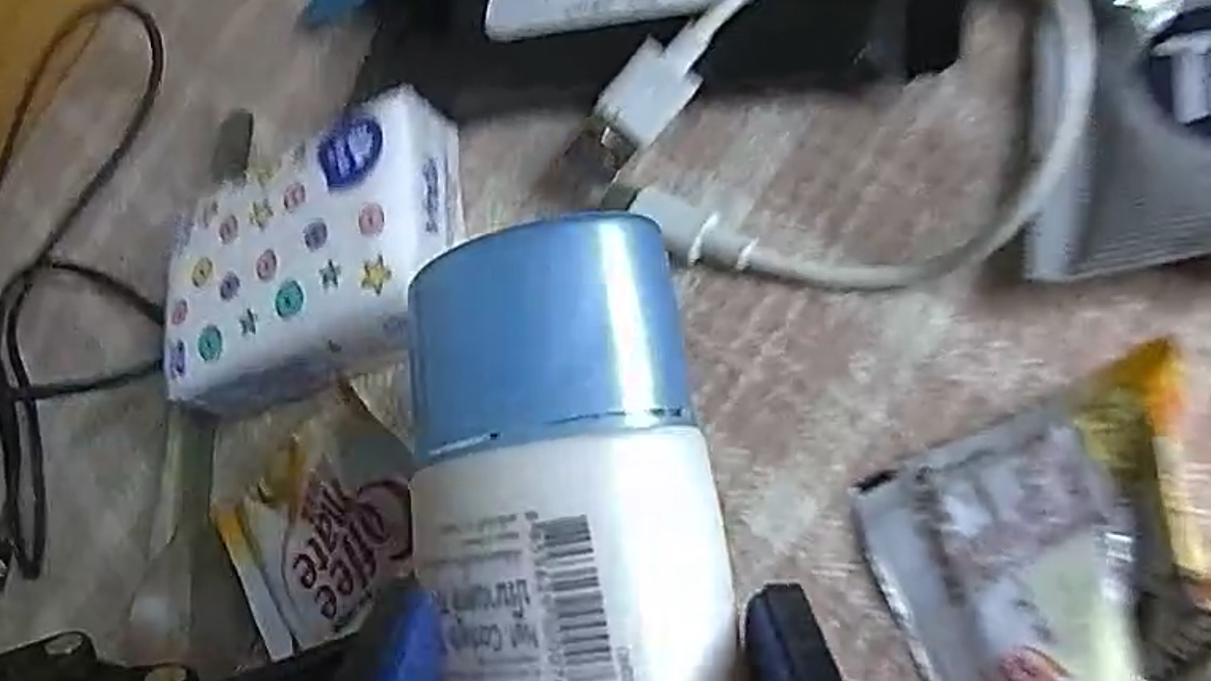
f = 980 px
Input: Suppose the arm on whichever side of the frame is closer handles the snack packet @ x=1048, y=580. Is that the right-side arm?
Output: yes
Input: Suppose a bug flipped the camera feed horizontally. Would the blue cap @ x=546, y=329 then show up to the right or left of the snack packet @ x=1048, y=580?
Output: right
